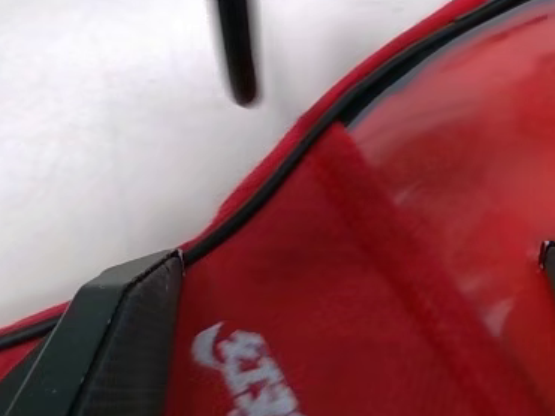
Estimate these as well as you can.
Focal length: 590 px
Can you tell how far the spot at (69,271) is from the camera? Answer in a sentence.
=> The estimated depth of the spot at (69,271) from the camera is 5.0 in.
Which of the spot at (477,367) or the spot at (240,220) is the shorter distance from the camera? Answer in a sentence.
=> Between the spot at (477,367) and the spot at (240,220), the lens is nearest to the spot at (477,367).
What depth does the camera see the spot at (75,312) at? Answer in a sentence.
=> From the lens, the spot at (75,312) is about 2.9 in away.
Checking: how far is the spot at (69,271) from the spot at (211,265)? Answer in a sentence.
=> Taking depth into account, the spot at (69,271) and the spot at (211,265) are 1.5 in apart.
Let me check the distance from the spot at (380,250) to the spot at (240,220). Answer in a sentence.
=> The spot at (240,220) lies at a distance from the spot at (380,250) of about 1.1 in.
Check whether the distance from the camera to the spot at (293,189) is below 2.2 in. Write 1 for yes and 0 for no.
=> 0
